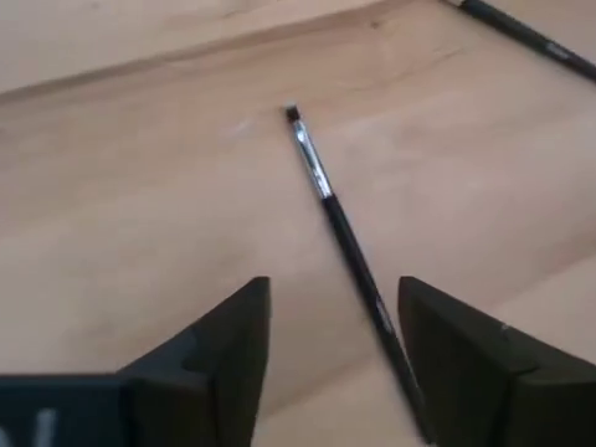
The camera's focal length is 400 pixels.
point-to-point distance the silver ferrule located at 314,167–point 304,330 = 2.5 inches
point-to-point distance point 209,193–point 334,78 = 2.7 inches
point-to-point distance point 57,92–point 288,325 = 4.6 inches
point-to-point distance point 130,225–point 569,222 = 7.4 inches
